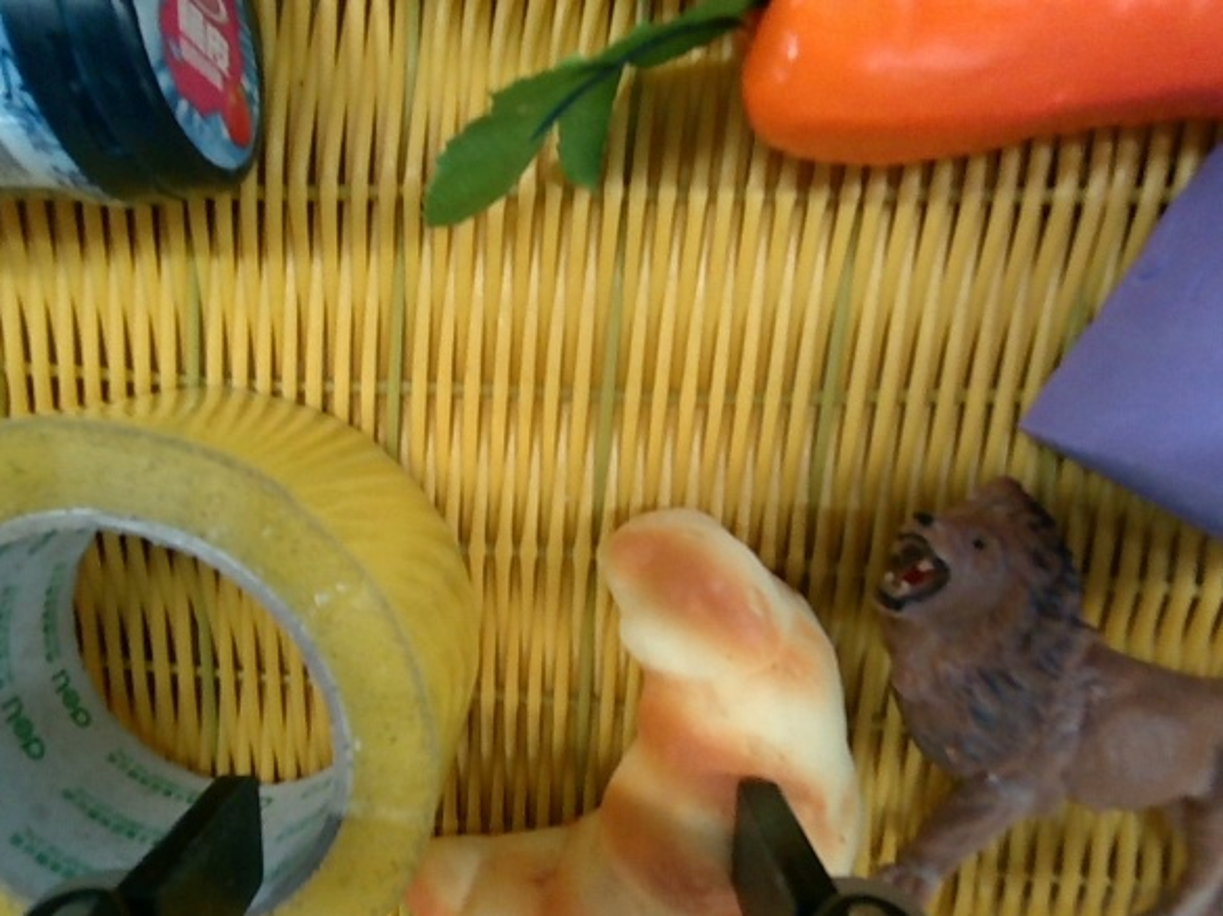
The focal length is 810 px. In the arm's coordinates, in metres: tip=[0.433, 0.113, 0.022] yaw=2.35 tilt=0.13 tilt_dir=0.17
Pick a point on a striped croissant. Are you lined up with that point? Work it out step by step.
Striped croissant: at (690, 793)
Spot straight below the gripper: (518, 745)
Error right in the picture: about 0.037 m
Error up in the picture: about 0.007 m (measured parallel to the ground, though from here the point appears below the landing spot)
Picture right, in the arm's axes = (cos(yaw), sin(yaw)) = (cos(2.35), sin(2.35)) = (-0.703, 0.711)
Picture up, in the arm's axes = (-sin(yaw), cos(yaw)) = (-0.711, -0.703)
Move = error right * picture right + error up * picture up = 0.037 * (-0.703, 0.711) + 0.007 * (-0.711, -0.703) = (-0.031, 0.021) m
Target = tip + move = (0.433, 0.113) + (-0.031, 0.021) = (0.402, 0.134) m
Distance to move = sqrt((-0.031)^2 + 0.021^2) = 0.037 m
Lined up (within 0.02 m)? 0.037 >= 0.02, so no
